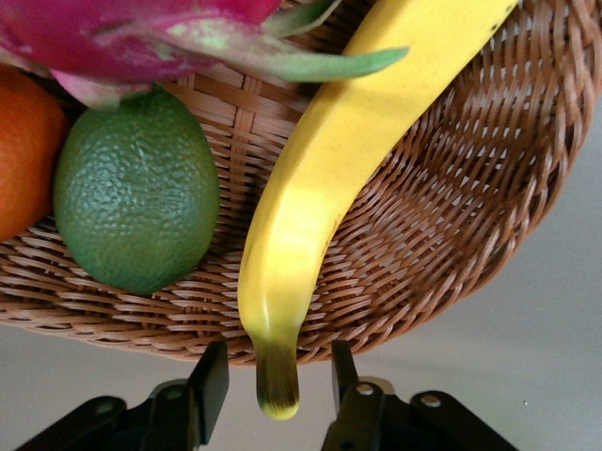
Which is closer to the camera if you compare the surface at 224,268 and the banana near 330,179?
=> banana near 330,179
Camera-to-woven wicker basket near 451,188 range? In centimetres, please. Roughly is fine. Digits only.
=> 17
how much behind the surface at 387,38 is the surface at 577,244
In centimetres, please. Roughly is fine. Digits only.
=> 13
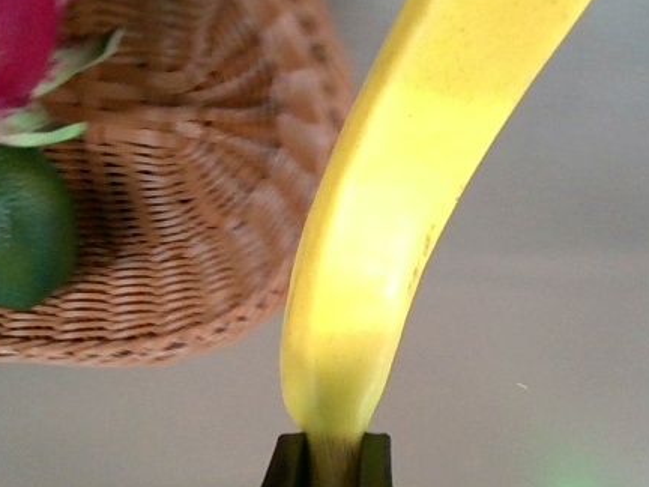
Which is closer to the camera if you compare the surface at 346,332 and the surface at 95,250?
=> surface at 346,332
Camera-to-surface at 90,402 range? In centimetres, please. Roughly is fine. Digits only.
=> 41
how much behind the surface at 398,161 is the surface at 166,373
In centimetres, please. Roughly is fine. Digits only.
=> 25
